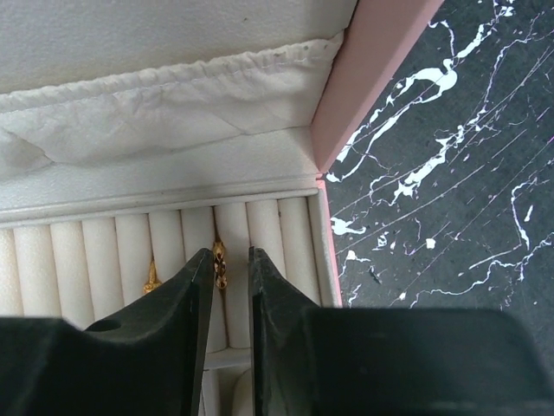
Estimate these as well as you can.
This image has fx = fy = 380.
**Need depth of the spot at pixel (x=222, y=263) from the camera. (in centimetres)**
It's about 15.1 cm away.

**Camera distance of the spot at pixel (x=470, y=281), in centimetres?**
23.5 cm or so.

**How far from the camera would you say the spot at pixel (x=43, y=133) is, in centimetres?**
Estimated at 10.0 cm.

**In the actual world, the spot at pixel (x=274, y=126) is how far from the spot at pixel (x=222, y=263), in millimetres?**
~58 mm

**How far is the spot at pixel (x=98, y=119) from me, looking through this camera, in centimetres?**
Roughly 10.1 cm from the viewpoint.

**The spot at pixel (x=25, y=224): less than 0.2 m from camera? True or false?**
True

